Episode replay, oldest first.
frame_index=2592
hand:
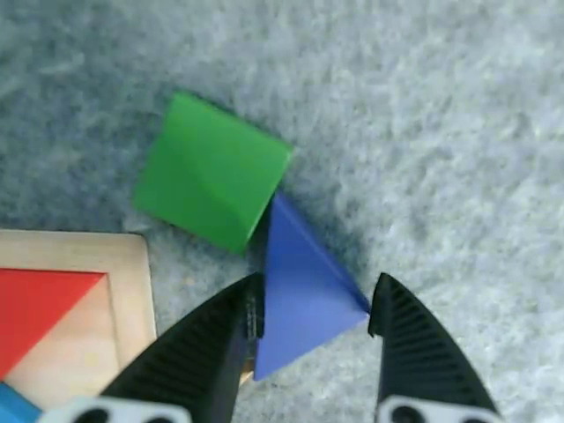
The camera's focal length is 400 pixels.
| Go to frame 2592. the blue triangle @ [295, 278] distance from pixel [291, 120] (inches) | 1.8 |
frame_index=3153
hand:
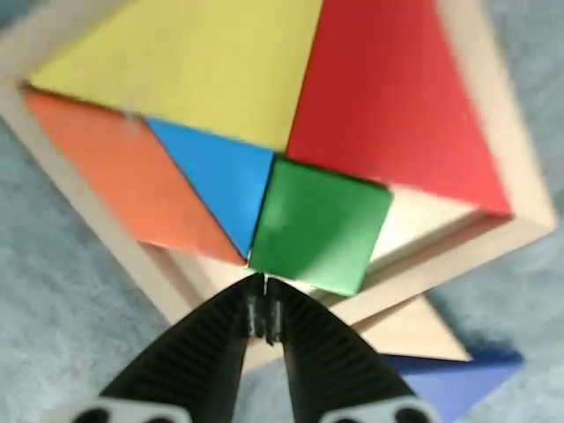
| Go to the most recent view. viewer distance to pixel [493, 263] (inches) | 5.2 |
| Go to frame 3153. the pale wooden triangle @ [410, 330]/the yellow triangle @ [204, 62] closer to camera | yellow triangle |
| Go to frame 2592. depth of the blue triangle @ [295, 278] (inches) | 4.5 |
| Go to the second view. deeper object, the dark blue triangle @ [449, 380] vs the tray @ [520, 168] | dark blue triangle |
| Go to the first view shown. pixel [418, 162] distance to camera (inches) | 4.6 |
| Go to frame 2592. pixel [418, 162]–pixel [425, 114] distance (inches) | 0.5 |
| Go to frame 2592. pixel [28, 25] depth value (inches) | 4.3 |
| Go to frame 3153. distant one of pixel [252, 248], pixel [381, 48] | pixel [252, 248] |
